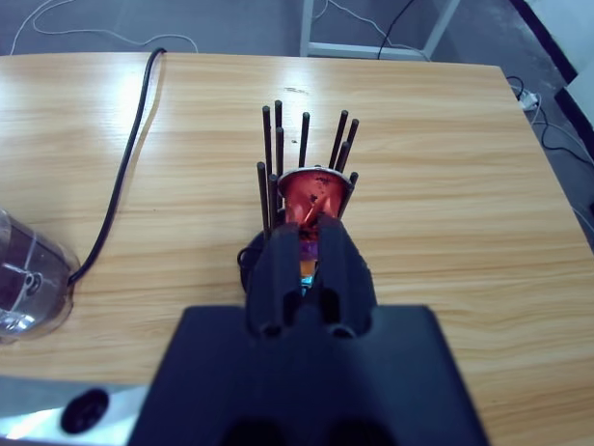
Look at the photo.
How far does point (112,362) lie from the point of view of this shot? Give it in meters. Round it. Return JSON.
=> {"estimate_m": 0.26}
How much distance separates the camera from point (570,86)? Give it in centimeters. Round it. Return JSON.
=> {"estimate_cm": 163}
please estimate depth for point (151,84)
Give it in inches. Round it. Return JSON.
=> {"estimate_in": 17}
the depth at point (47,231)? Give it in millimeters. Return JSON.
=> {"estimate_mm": 315}
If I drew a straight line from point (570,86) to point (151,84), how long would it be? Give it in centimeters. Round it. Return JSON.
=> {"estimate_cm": 228}
